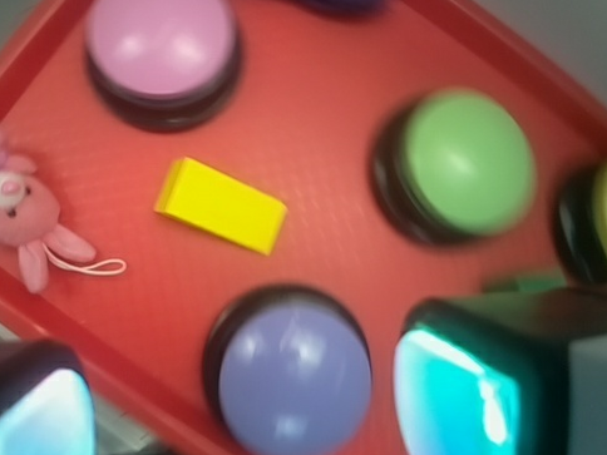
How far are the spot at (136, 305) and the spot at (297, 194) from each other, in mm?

Around 106 millimeters, point to point.

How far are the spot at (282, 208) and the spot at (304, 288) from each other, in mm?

Around 44 millimeters, point to point.

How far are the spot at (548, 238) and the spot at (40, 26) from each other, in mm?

Around 322 millimeters, point to point.

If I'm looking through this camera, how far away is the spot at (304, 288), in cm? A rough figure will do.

It's about 21 centimeters away.

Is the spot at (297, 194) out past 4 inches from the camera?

yes

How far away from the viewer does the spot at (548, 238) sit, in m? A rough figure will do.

Roughly 0.27 meters from the viewpoint.

